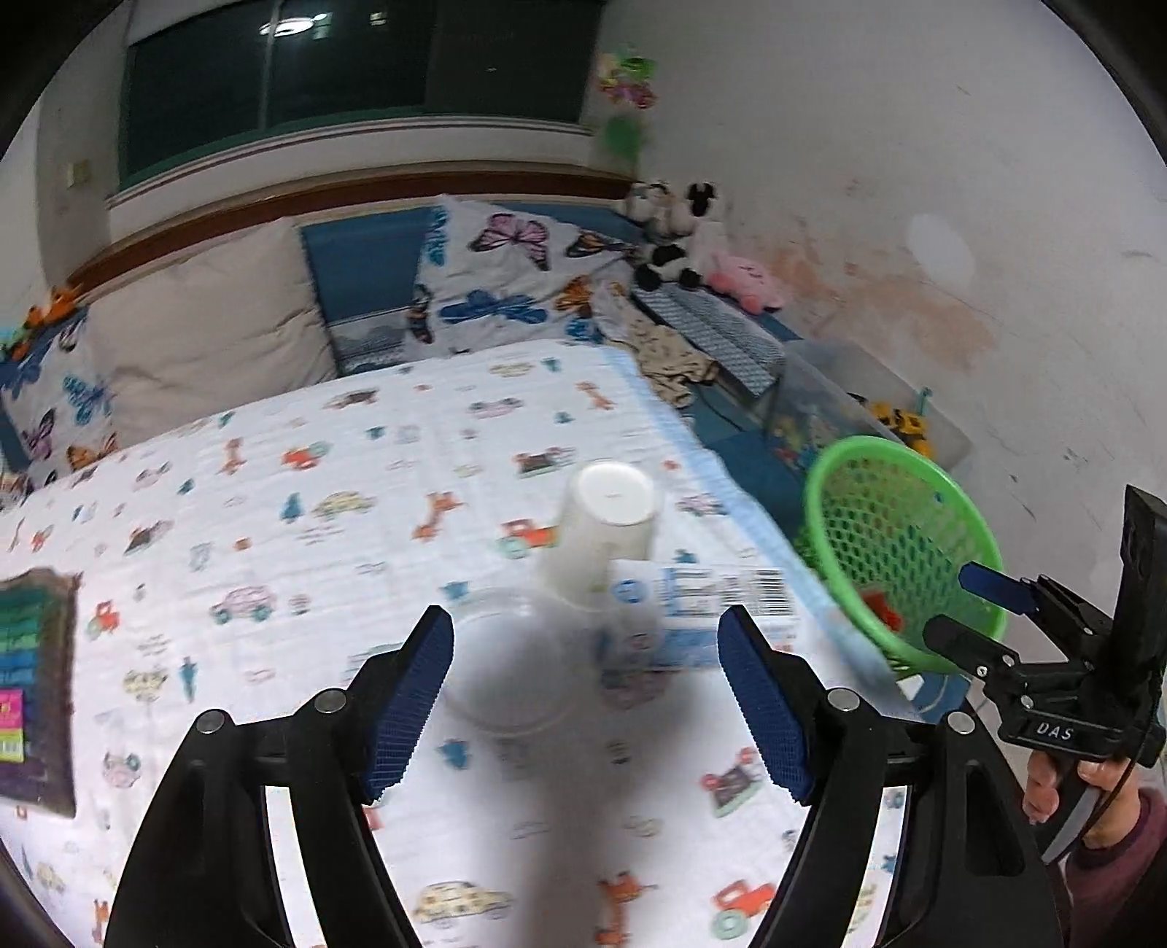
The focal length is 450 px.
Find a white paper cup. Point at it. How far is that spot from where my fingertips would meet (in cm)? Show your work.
Where the fingertips would meet: pixel (581, 613), depth ≈ 13.1 cm
White paper cup: pixel (613, 502), depth ≈ 24.8 cm
Ahead = object depth - fingertip depth = 24.8 - 13.1 = 11.7 cm
Right of the fingertips ≈ 1.8 cm
Down from the fingertips ≈ -3.1 cm
Distance = √(ahead² + right² + down²) = √(11.7² + 1.8² + (-3.1)²) = 12.2 cm
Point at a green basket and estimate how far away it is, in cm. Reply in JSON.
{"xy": [889, 524], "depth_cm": 46.7}
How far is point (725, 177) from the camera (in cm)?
107.8
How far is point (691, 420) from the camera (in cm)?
97.0
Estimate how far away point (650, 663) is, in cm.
25.4
